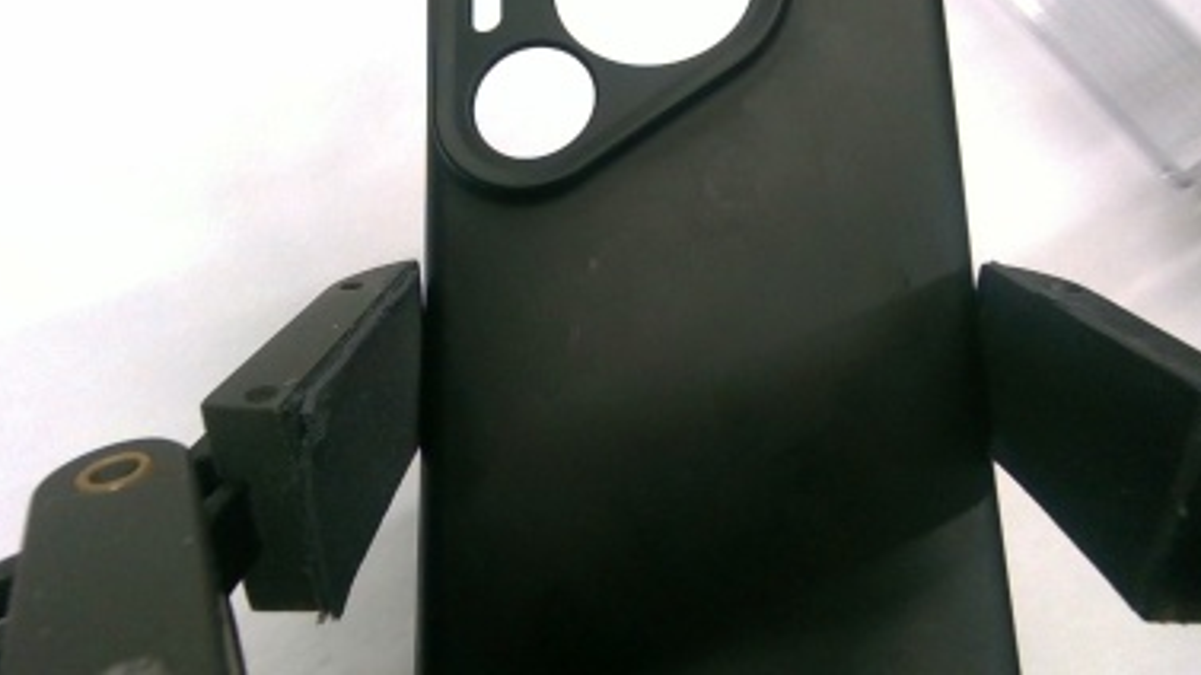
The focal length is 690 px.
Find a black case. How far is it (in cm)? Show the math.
Pixel: (711, 485)
Opposite edges: (428, 292), (973, 292)
Size in pixels = 973 - 428 = 545 px
Physical size ≈ 7.5 cm
Depth = focal length · physical size / size in pixels = 690 · 7.5 / 545 = 9.5 cm
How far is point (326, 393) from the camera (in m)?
0.069
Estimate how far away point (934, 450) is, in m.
0.089
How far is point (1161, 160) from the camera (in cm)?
28.5
